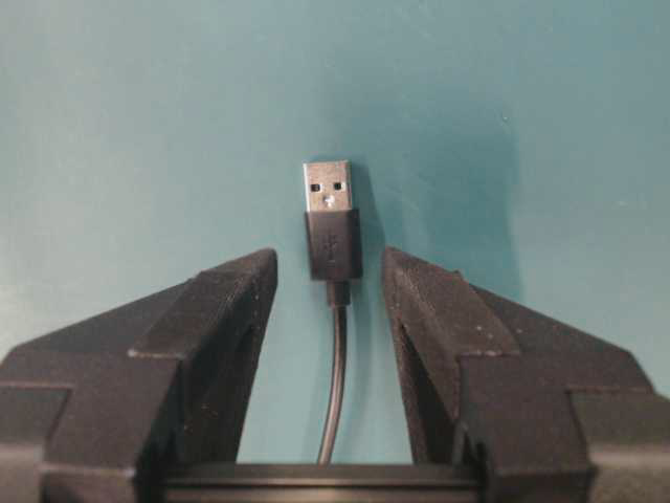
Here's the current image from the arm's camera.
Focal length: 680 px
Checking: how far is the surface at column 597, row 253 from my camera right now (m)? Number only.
0.172
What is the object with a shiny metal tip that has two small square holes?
a USB connector
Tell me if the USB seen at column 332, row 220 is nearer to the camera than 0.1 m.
no
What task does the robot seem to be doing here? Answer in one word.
grasping
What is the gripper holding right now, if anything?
nothing
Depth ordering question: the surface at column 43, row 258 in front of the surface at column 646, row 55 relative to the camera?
no
